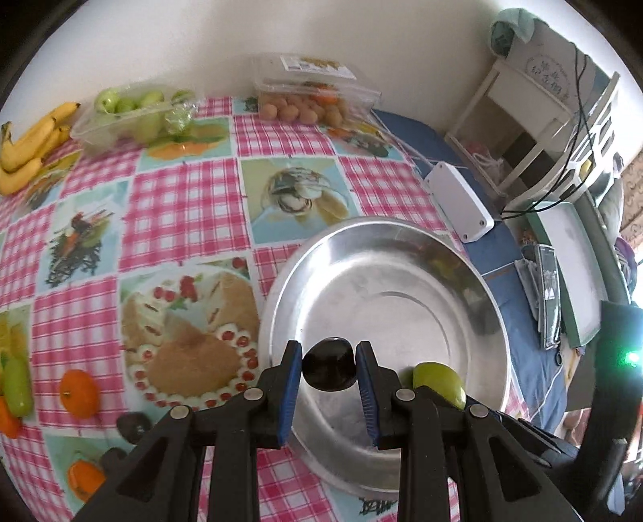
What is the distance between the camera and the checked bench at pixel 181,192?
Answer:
20.0 cm
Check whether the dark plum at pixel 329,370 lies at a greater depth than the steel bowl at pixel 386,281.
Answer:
No
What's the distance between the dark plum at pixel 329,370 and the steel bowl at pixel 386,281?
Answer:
12.4 cm
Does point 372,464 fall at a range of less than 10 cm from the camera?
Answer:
No
